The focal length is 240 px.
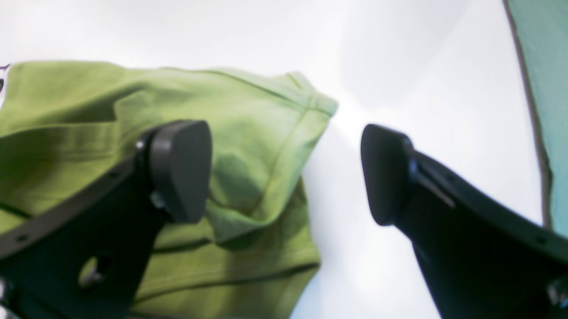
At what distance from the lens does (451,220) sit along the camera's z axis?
2.35 inches

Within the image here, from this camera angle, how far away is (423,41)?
21.2cm

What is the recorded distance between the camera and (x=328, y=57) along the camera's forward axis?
19.7 centimetres

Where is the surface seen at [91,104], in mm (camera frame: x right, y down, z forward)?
(-96, -28, 120)

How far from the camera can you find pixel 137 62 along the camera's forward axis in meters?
0.18

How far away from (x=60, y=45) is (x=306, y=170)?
7.86 inches

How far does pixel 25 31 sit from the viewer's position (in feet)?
0.57

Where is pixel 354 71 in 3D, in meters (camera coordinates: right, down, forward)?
(0.057, -0.071, 0.197)

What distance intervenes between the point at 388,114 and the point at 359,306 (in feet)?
0.46

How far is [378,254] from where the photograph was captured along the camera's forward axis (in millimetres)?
165

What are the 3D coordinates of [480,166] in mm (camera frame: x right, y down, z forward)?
(155, 5, 190)

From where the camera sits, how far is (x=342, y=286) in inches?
6.22

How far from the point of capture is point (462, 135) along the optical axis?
0.20 meters

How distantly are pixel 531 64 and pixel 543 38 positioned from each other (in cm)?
3.5

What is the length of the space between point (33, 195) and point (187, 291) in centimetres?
8.7

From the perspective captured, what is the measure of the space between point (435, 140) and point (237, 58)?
168 millimetres

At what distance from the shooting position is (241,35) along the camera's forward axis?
0.633ft

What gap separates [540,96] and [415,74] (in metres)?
0.12
